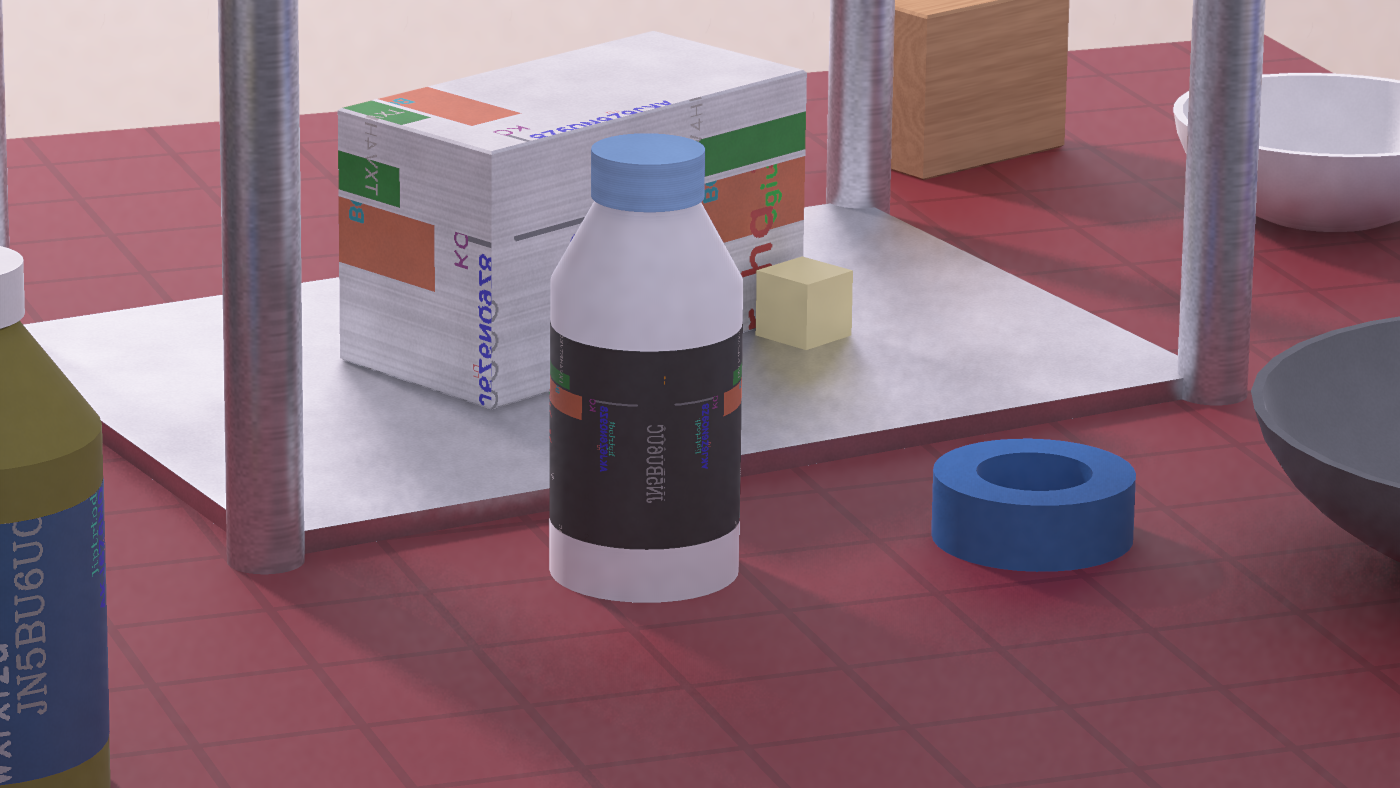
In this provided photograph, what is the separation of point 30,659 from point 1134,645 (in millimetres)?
306

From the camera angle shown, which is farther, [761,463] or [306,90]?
[306,90]

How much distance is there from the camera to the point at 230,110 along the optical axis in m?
1.42

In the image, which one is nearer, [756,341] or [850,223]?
[756,341]

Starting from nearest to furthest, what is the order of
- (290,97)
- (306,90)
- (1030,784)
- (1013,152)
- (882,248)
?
(1030,784)
(290,97)
(882,248)
(1013,152)
(306,90)

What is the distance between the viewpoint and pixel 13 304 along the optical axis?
1269 mm

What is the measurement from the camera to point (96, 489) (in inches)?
50.56

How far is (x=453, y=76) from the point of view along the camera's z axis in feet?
13.41

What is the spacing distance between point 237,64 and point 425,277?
0.575ft

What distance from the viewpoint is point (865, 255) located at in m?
1.72

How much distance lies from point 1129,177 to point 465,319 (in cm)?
34.3

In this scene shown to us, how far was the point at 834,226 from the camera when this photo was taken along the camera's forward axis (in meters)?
1.75

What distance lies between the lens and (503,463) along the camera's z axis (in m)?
1.53

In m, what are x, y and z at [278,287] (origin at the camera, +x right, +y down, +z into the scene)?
(-0.111, -0.028, 1.438)

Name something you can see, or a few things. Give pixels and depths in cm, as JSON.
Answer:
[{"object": "box", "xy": [517, 192], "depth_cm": 156.0}, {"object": "cube", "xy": [804, 303], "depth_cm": 162.7}]

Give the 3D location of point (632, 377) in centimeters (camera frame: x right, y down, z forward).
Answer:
(-1.8, -0.4, 142.5)

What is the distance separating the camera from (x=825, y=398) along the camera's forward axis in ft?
5.21

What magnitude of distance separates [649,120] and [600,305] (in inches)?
7.13
